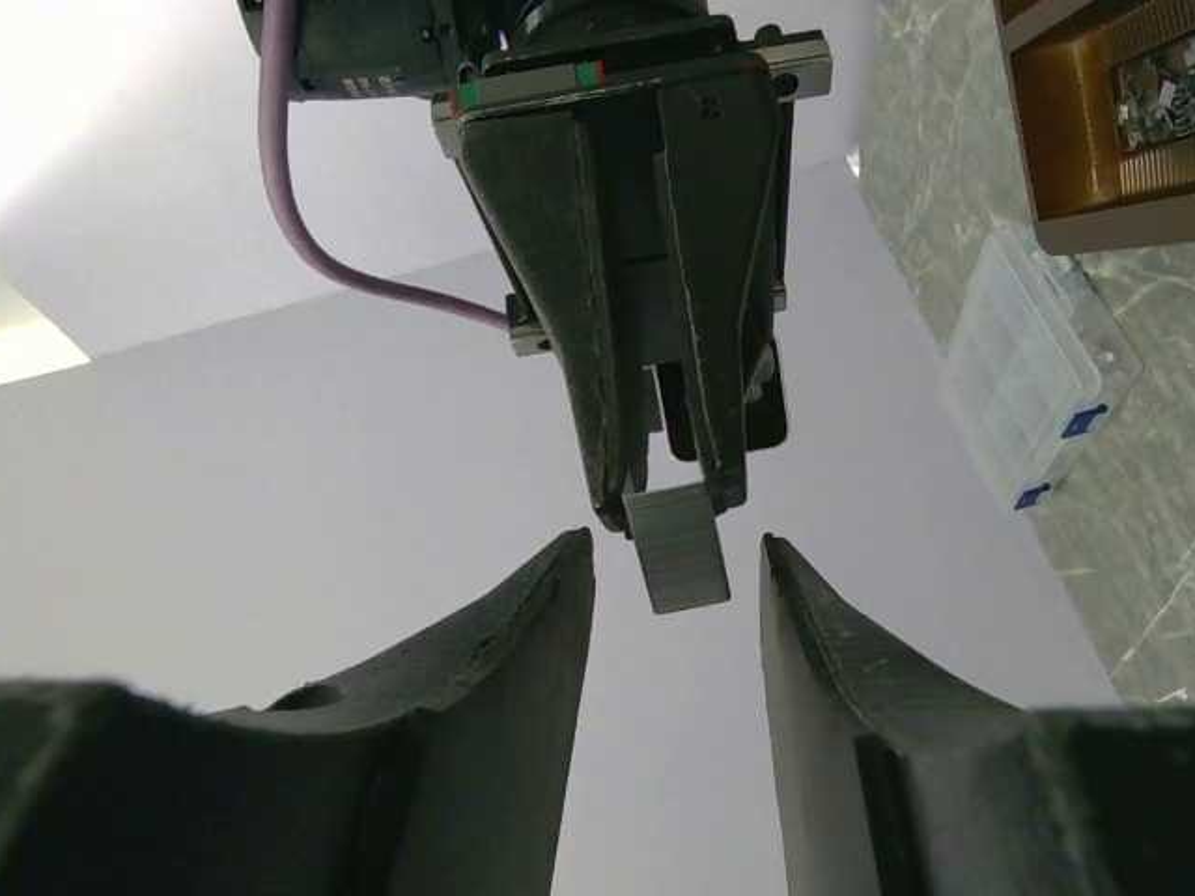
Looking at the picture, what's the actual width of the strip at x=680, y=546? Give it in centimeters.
Width-wise, the strip at x=680, y=546 comes in at 1.2cm.
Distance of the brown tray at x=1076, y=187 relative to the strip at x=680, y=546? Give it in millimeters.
distance from the strip at x=680, y=546 to the brown tray at x=1076, y=187 is roughly 446mm
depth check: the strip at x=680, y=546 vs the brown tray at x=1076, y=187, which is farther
Of the strip at x=680, y=546 and the brown tray at x=1076, y=187, the one with the larger depth is the brown tray.
